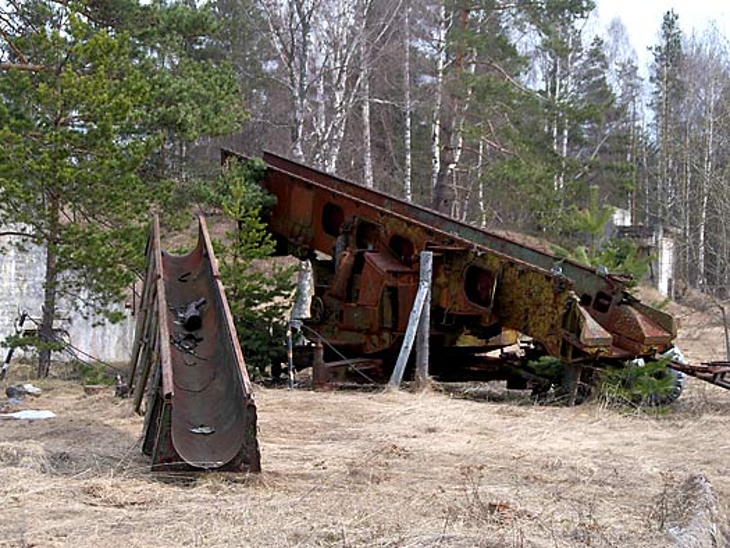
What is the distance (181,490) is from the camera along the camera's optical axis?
5983 mm

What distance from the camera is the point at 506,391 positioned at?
12335mm

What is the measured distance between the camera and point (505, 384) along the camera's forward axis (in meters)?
13.4

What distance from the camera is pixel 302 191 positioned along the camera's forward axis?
13.0 m

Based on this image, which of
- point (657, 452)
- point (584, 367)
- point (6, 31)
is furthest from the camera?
point (6, 31)

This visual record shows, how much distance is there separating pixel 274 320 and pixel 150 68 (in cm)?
388

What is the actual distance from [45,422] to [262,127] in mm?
26830

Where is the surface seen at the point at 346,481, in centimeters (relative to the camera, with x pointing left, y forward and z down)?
(11, 621, 131)

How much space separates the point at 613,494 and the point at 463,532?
5.11 ft

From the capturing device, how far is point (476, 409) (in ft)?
32.4

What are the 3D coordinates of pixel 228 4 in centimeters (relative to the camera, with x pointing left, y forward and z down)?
(368, 2655, -726)

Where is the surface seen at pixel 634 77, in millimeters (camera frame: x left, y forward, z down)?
(-12793, 46995, -9333)

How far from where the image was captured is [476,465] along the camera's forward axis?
22.4 feet

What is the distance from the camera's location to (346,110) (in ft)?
72.8

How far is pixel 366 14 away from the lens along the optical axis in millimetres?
23191

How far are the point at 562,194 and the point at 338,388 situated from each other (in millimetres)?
16641

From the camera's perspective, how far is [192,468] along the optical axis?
6381 mm

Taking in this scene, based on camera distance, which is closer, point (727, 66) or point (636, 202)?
point (727, 66)

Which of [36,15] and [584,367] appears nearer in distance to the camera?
[584,367]

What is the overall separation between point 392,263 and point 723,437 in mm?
4323

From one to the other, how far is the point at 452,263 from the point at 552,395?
182 cm

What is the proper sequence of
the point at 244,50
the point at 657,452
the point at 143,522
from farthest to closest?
the point at 244,50
the point at 657,452
the point at 143,522

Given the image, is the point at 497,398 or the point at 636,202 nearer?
the point at 497,398
